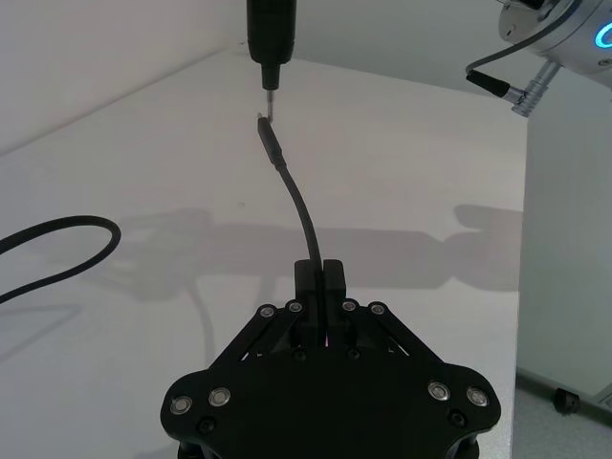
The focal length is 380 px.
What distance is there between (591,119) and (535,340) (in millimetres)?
480

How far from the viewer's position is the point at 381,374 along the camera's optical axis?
0.104 m

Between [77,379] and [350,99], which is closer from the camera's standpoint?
[77,379]

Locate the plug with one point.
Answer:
[265,130]

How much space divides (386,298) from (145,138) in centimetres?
33.9

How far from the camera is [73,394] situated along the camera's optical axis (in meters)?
0.213

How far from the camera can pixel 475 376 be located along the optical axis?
0.104 meters

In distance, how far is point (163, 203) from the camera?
1.147ft

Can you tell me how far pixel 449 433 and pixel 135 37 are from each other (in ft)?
1.955

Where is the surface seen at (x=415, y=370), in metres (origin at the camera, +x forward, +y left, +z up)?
(0.106, -0.031, -0.039)

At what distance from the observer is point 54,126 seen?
0.446 metres

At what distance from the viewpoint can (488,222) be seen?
332mm

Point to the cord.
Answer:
[301, 205]

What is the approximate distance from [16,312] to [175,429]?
0.231 m

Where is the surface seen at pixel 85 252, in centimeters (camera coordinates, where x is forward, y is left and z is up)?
(29.9, 17.6, -1.7)

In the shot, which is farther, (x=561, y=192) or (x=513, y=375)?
(x=561, y=192)

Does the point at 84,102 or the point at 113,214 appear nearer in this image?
the point at 113,214

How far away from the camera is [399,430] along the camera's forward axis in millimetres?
89

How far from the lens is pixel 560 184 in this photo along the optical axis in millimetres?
633
